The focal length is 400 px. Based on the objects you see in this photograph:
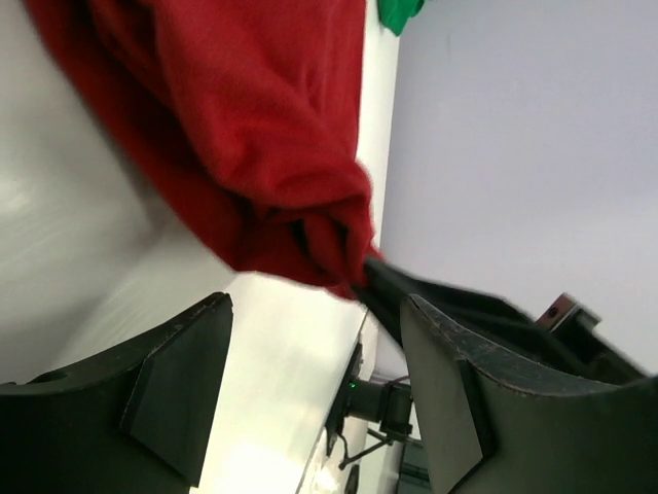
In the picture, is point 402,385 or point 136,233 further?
point 402,385

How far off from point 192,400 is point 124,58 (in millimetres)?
100

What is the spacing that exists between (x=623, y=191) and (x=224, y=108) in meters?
0.76

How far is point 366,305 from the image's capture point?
0.16 metres

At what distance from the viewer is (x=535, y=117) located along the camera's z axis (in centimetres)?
65.8

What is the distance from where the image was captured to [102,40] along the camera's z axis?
11.4 cm

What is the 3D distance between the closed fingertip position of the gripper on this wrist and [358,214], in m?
0.04

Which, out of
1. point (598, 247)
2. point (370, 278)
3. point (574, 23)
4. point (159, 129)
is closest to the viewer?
point (159, 129)

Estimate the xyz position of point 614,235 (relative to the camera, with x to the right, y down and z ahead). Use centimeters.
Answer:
(49.7, -3.1, 70.0)

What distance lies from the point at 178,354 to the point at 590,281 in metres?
0.84

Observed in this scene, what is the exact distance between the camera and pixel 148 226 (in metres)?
0.16

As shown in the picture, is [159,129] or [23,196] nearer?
[23,196]

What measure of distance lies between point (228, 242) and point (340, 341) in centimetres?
45.2

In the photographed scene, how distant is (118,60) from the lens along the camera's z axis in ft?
0.39

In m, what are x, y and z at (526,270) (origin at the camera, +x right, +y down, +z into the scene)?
(0.380, 0.034, 0.780)

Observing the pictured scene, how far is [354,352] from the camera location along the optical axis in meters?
0.73

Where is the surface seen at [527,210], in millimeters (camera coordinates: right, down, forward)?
(358, -77, 731)

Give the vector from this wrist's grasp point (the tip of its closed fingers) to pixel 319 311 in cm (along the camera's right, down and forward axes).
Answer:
(-0.8, 4.7, 28.9)

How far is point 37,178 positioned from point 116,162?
0.03m

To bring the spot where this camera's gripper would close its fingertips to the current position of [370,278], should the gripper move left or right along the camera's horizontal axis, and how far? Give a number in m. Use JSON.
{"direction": "right", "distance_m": 0.021}

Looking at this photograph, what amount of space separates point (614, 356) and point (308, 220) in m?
0.12

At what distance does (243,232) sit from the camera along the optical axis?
0.560 feet

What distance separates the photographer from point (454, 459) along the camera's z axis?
8.5cm

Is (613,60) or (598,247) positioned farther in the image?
(598,247)

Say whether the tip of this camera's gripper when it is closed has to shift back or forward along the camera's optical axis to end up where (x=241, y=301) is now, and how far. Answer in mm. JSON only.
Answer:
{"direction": "forward", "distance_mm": 99}

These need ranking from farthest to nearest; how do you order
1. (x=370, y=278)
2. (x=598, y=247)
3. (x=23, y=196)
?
(x=598, y=247) > (x=370, y=278) > (x=23, y=196)

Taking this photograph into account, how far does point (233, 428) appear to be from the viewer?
0.27 meters
